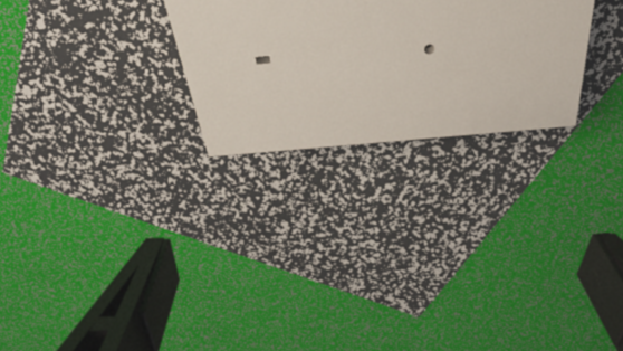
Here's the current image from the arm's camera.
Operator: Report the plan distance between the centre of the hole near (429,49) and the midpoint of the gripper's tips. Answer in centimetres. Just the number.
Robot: 3.9
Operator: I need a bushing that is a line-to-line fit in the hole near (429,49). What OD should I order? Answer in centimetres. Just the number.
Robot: 0.6
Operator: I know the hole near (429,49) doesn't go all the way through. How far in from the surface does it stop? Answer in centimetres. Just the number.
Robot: 0.9
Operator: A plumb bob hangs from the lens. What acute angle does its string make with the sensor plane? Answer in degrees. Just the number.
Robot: 55
